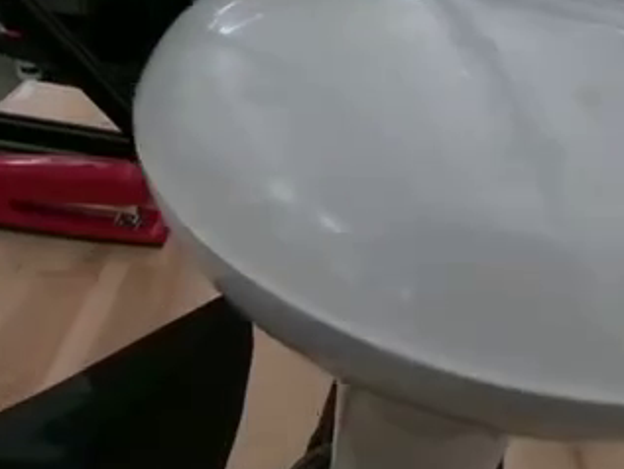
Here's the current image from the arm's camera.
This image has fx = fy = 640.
The estimated depth of the spot at x=461, y=233 from the camera is 0.067 metres.
The estimated depth of the spot at x=117, y=468 from the camera is 0.067 metres.
The estimated depth of the spot at x=89, y=231 from the camera is 0.492 metres.
The estimated depth of the spot at x=343, y=203 from the camera is 0.069 metres.
The estimated depth of the spot at x=0, y=316 from the camera is 0.433 metres.
